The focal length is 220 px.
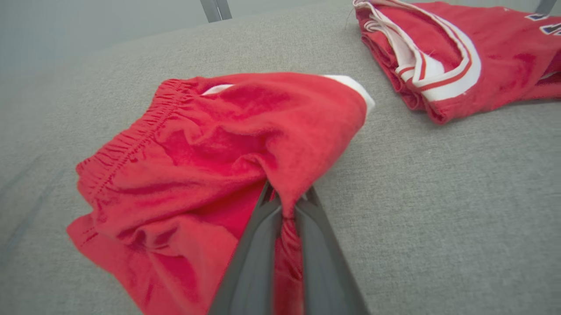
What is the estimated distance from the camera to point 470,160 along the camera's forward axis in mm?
139

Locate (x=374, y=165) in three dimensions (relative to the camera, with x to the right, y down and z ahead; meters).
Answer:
(0.065, 0.006, 0.146)

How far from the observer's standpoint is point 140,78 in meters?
0.248

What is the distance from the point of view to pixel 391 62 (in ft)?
0.595

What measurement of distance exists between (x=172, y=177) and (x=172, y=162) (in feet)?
0.052

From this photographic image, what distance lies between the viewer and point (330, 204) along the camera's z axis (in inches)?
5.35

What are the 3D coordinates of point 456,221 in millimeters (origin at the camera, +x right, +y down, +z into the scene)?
(102, 38, 122)

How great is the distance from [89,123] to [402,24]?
0.323m

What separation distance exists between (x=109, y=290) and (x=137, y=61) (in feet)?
0.893

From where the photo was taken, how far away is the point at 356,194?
13.7 cm

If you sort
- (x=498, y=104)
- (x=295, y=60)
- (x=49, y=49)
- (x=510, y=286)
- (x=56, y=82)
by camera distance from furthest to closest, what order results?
(x=49, y=49)
(x=56, y=82)
(x=295, y=60)
(x=498, y=104)
(x=510, y=286)

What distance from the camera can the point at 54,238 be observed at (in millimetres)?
149

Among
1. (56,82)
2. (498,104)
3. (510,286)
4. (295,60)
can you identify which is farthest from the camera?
(56,82)

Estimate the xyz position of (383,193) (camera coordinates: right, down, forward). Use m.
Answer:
(0.065, 0.024, 0.136)

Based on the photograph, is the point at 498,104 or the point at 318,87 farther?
the point at 498,104

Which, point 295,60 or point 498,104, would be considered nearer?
point 498,104

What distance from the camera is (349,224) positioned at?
12.9 centimetres

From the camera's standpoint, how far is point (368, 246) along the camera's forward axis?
12.1cm

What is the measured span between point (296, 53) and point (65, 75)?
0.338 metres

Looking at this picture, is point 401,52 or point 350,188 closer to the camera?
point 350,188

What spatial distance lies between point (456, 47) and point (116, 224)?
27.4cm

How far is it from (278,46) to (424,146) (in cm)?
18.5

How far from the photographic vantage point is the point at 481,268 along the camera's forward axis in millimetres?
108
